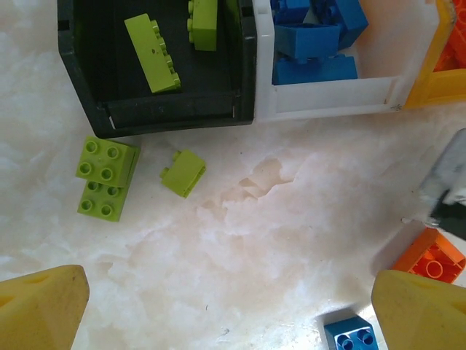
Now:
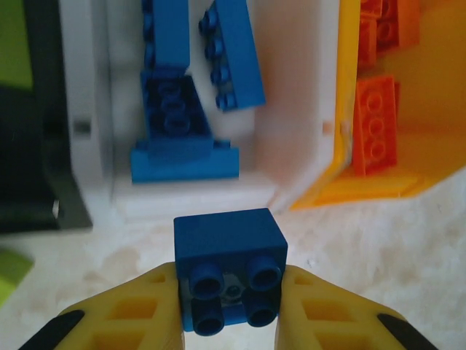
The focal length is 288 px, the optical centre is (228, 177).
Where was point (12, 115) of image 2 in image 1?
[193, 64]
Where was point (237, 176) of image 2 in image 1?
[356, 78]
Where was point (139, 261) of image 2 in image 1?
[281, 169]
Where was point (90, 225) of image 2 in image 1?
[253, 112]
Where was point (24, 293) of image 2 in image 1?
[198, 192]
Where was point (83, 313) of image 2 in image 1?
on the gripper
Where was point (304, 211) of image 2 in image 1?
[420, 129]
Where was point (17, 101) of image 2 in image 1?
[196, 55]
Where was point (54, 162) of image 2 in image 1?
[248, 30]
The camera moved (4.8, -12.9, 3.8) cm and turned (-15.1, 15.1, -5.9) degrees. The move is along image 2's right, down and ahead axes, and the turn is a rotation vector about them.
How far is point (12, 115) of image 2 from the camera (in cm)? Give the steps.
Match in image 1: (193, 64)
Lens distortion: small
Without the rotation = (193, 64) rotated by (15.1, -15.1, 5.9) degrees = (118, -58)
Disparity in y = -58 − 115 = -173 px
Pixels from centre = -58 − 177 = -235 px
Depth = (focal length × move down − pixels from centre × move ahead) ÷ disparity = (288 × (-12.9) − (-235) × 3.8) ÷ (-173) = (-3715.2 − (-893)) ÷ (-173) = -2822.2 ÷ (-173) = 16.3 cm
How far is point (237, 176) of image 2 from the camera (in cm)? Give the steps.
Match in image 1: (356, 78)
Lens distortion: small
Without the rotation = (356, 78) rotated by (15.1, -15.1, 5.9) degrees = (296, 7)
Disparity in y = 7 − 176 = -169 px
Pixels from centre = 7 − 177 = -170 px
Depth = (focal length × move down − pixels from centre × move ahead) ÷ disparity = (288 × (-12.9) − (-170) × 3.8) ÷ (-169) = (-3715.2 − (-646)) ÷ (-169) = -3069.2 ÷ (-169) = 18.2 cm
